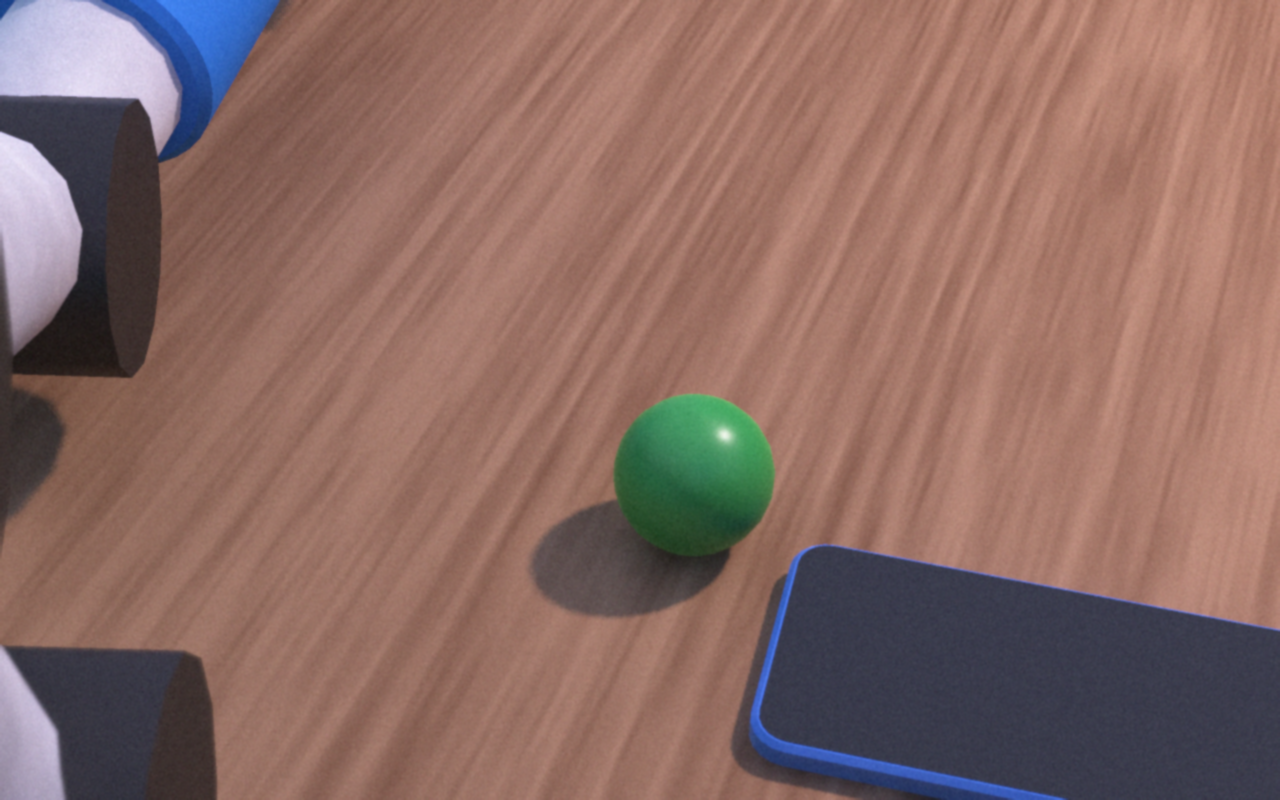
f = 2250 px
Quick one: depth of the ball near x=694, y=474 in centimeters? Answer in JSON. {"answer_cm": 57.4}
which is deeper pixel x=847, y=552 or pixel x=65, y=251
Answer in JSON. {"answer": "pixel x=847, y=552"}
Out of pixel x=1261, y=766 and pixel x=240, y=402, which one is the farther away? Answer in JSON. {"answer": "pixel x=240, y=402"}
